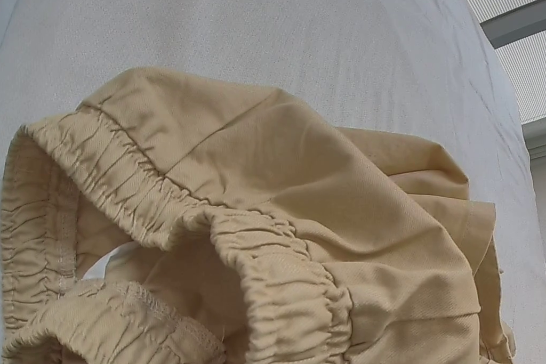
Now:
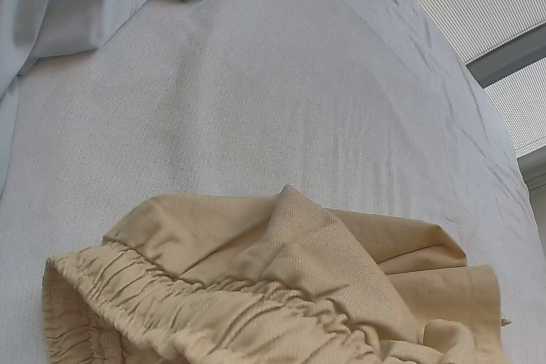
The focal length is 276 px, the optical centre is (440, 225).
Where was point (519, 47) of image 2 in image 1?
[535, 11]
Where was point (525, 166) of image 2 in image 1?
[527, 134]
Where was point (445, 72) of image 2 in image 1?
[457, 22]
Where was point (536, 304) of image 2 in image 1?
[526, 267]
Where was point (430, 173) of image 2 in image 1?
[432, 113]
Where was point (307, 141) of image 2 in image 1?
[307, 52]
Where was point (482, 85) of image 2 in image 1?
[493, 44]
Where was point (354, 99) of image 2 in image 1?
[361, 24]
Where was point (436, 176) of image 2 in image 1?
[439, 118]
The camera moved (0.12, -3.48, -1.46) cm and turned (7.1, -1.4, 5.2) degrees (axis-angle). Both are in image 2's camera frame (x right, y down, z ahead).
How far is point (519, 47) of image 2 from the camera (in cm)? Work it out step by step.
Same point in image 1: (535, 11)
Lens distortion: too large to triangulate
Depth by eye ≈ 120.3 cm
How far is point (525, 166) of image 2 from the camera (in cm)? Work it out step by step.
Same point in image 1: (527, 134)
Lens distortion: small
Corrected for the turn = (527, 134) rotated by (-7.1, 1.4, -5.2) degrees = (524, 163)
Shift in y = 163 − 166 = -3 px, too small to triangulate
Depth by eye ≈ 177.5 cm
